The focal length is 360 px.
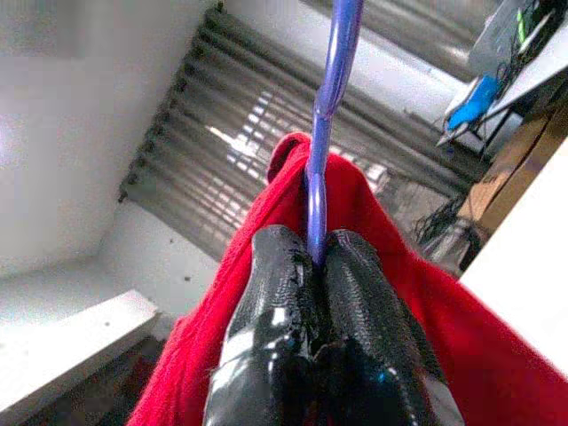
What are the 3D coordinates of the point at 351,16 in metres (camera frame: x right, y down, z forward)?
(0.014, -0.040, 0.075)

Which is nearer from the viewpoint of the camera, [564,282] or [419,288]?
[419,288]

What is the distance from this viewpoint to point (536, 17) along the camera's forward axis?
107.7 cm

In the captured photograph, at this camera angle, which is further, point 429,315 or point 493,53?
point 493,53

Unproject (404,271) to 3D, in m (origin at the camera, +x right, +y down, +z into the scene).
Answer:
(0.041, 0.021, 0.121)

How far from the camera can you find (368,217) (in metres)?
0.121

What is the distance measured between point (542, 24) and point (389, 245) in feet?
4.090

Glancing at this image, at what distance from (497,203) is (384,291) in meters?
1.181

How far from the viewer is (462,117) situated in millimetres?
1224

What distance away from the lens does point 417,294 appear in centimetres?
12.1

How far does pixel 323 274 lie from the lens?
3.14 inches

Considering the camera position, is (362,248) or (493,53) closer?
(362,248)

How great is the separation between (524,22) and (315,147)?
4.462ft

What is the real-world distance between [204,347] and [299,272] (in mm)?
33

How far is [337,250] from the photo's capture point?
81mm

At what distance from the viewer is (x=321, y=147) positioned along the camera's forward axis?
0.095m

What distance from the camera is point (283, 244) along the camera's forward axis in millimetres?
80
